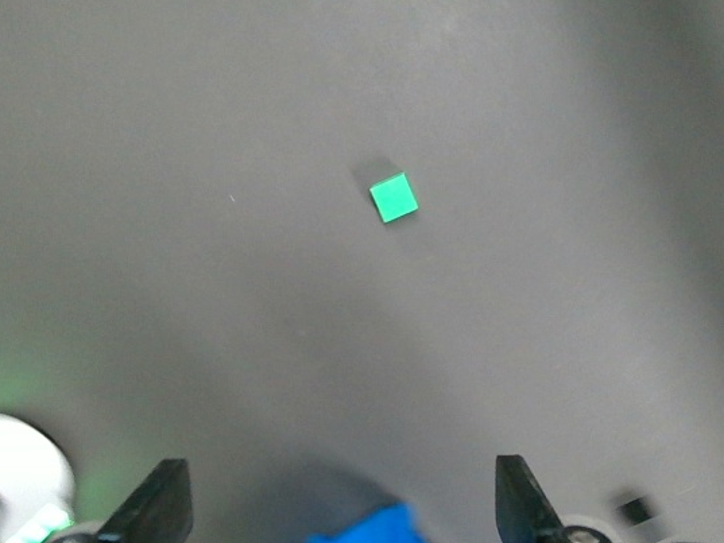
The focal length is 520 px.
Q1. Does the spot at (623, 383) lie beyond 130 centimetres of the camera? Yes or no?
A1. No

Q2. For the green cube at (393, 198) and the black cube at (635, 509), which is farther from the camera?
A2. black cube

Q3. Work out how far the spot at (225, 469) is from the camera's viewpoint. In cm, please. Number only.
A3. 63.1

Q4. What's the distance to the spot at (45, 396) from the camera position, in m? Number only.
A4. 0.622

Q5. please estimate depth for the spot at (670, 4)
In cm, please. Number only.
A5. 46.4

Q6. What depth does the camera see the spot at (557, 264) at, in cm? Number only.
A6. 53.5

